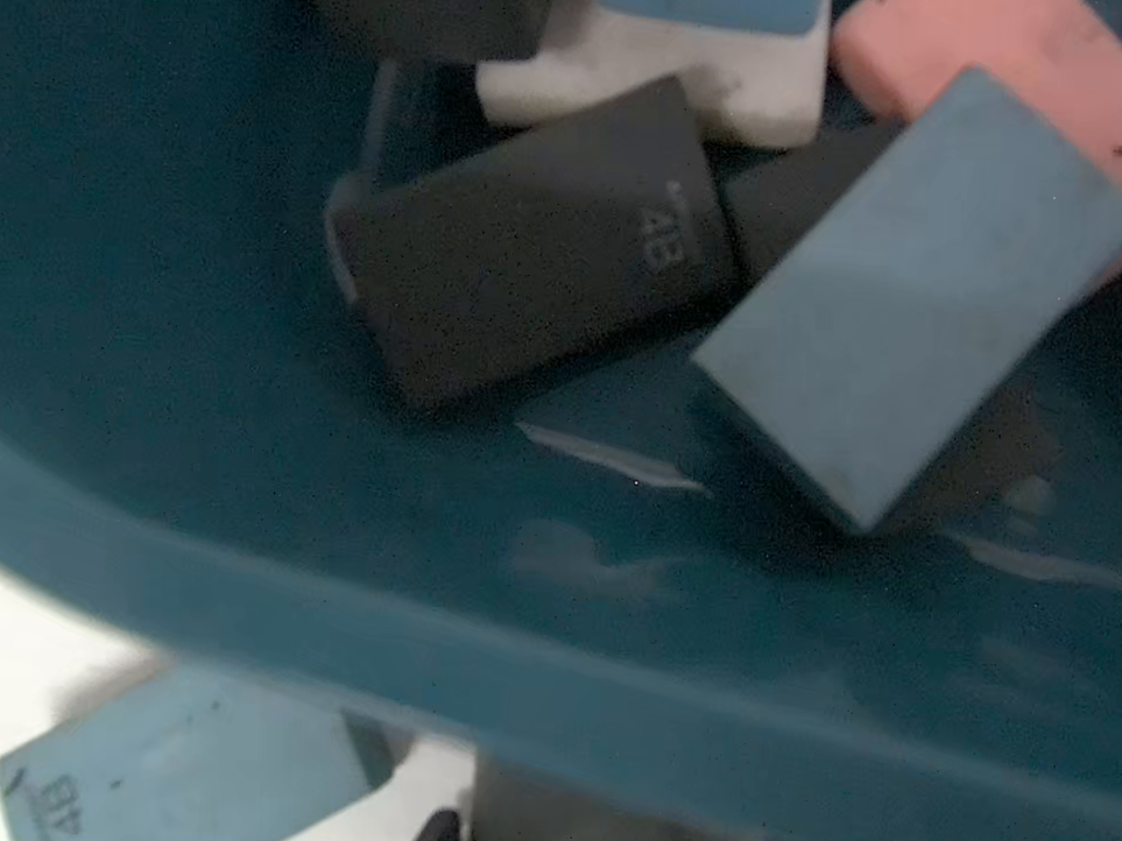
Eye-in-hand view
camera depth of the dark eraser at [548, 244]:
91 mm
